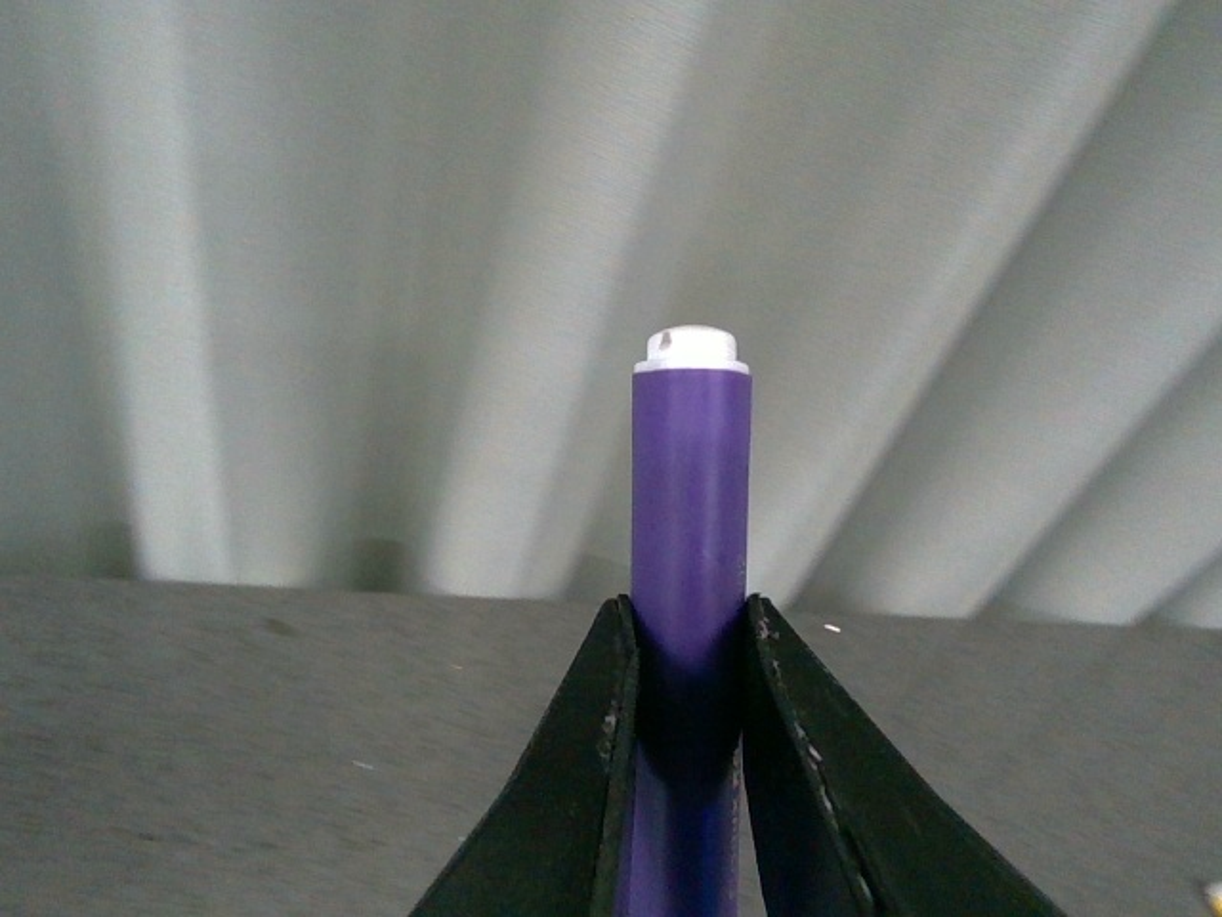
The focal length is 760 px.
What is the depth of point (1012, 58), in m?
0.287
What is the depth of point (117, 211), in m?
0.286
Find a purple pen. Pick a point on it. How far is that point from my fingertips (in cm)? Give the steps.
Where the fingertips would meet: pixel (677, 630), depth ≈ 10.2 cm
Purple pen: pixel (694, 383), depth ≈ 9.2 cm
Forward = object depth − fingertip depth = 9.2 − 10.2 = -1.0 cm
Right of the fingertips ≈ 0.1 cm
Down from the fingertips ≈ -3.2 cm
Total distance = √(forward² + right² + down²) = √((-1.0)² + 0.1² + (-3.2)²) = 3.4 cm
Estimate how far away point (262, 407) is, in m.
0.340
